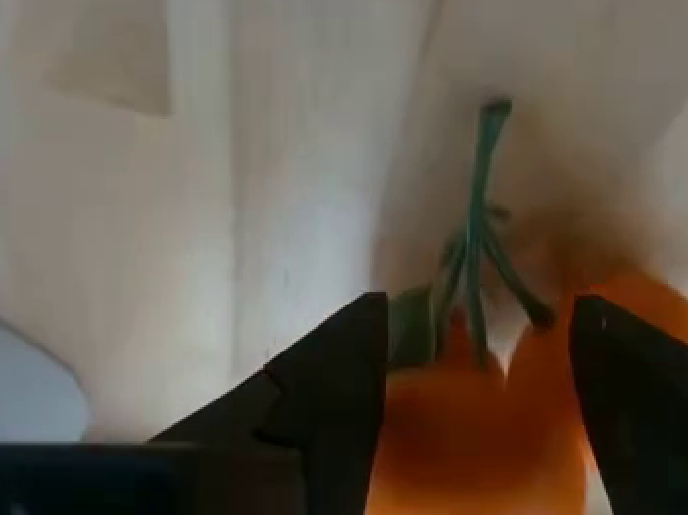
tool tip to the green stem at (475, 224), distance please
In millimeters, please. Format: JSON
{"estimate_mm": 35}
